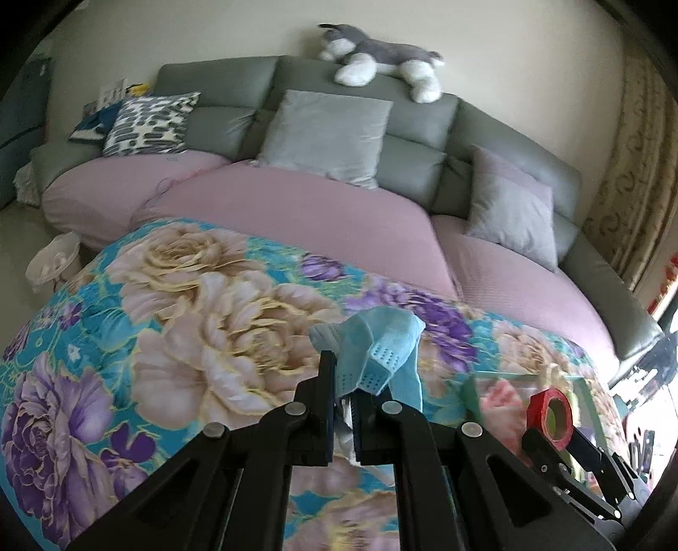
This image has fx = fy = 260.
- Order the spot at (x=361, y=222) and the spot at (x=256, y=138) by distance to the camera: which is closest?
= spot at (x=361, y=222)
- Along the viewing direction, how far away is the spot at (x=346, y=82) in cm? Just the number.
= 73.9
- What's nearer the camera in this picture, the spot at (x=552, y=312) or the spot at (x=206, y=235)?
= spot at (x=206, y=235)
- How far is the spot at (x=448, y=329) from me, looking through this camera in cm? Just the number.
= 35.8
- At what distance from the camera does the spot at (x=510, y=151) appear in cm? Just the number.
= 78.8
